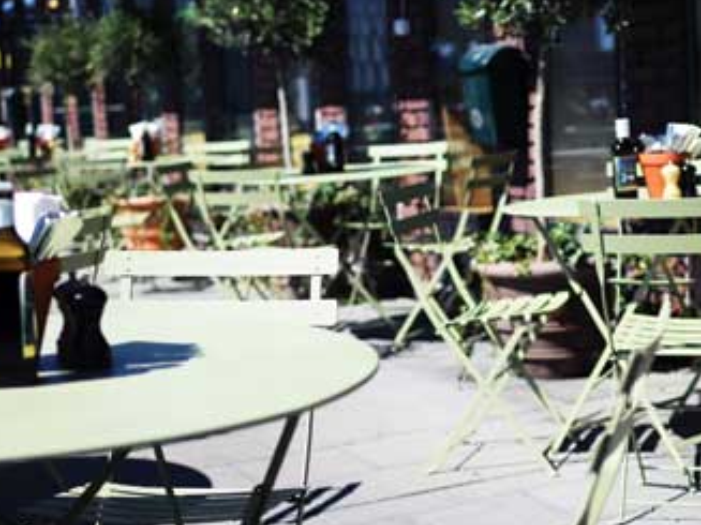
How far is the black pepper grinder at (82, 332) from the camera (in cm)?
225.0
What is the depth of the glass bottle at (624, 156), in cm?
451.2
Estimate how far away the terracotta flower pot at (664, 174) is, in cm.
436.9
